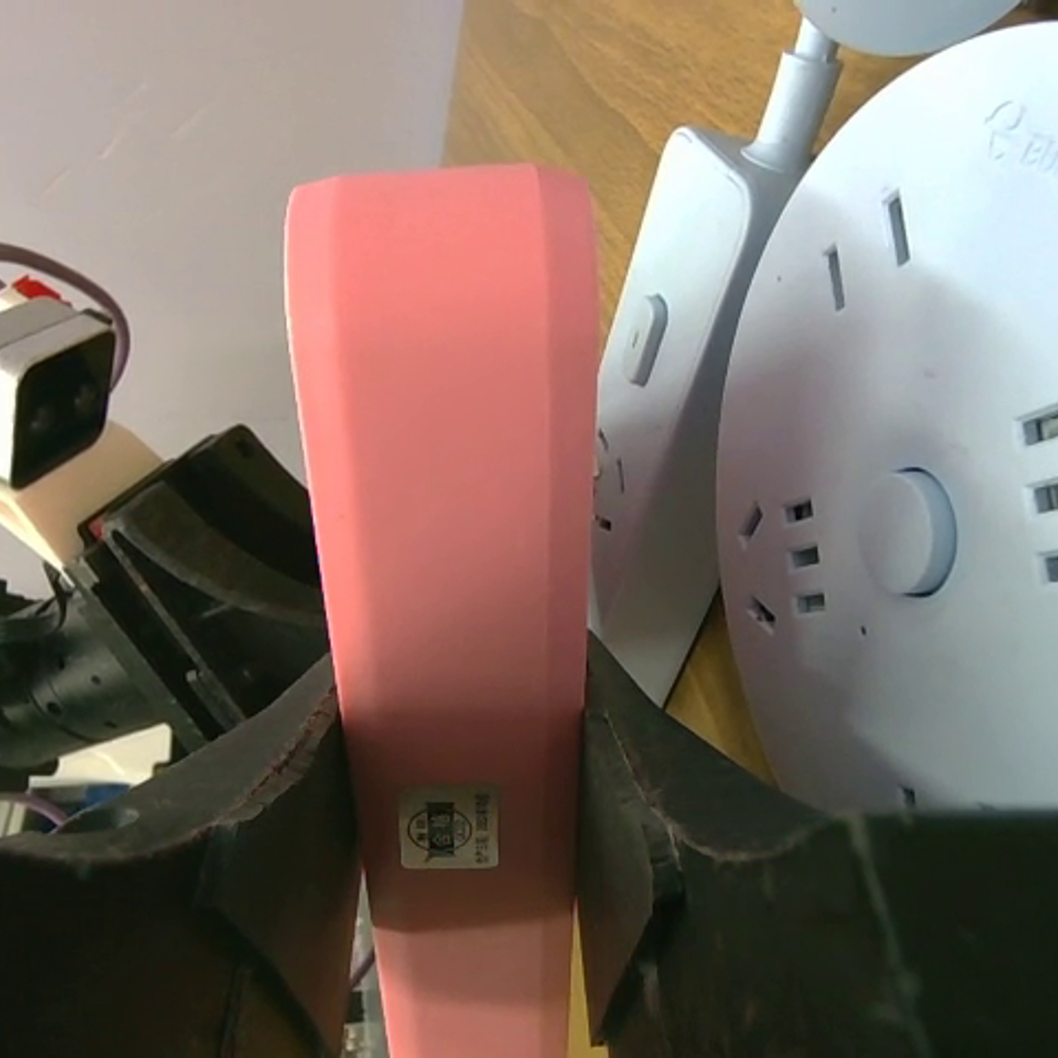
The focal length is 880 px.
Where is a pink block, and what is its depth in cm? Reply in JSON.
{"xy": [444, 287], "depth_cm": 8.5}
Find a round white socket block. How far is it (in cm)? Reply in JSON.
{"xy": [964, 483], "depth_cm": 9.8}
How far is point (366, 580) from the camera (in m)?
0.099
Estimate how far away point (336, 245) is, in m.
0.084
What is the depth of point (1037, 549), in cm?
8.9
